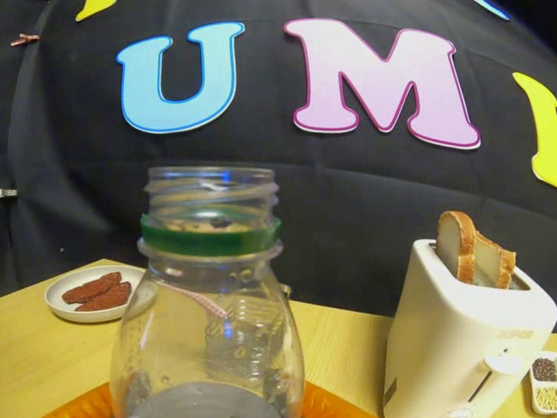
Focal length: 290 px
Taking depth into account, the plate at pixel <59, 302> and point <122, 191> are 34.0 cm apart.
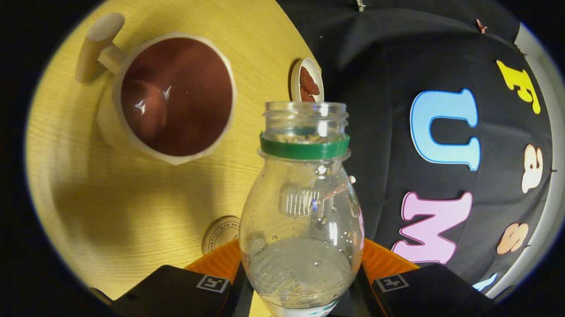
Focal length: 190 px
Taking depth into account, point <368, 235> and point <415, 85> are 62.9 cm apart.
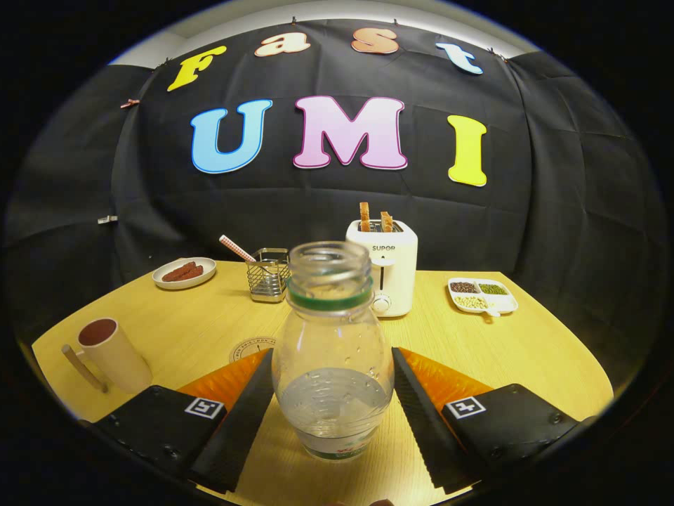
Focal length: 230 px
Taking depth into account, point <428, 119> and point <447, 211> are 34.8 cm apart.
